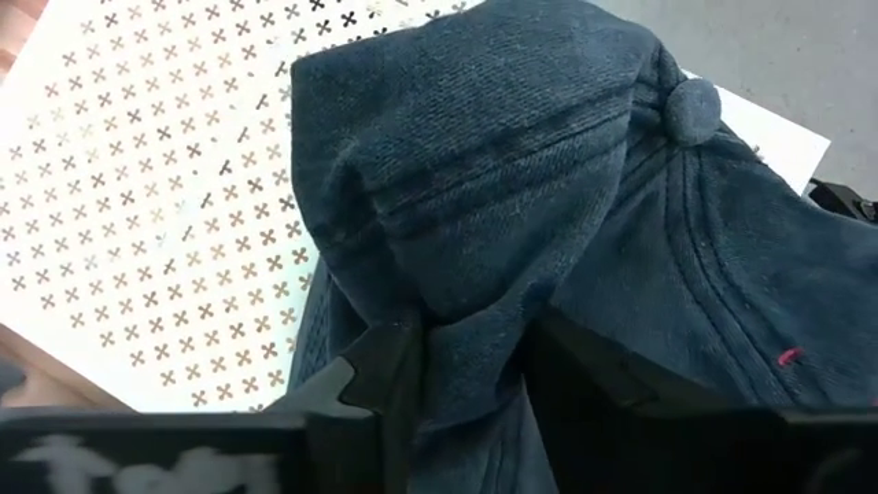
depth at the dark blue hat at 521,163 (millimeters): 93
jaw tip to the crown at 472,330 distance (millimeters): 16
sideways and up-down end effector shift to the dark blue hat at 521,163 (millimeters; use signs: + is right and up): 7, 39
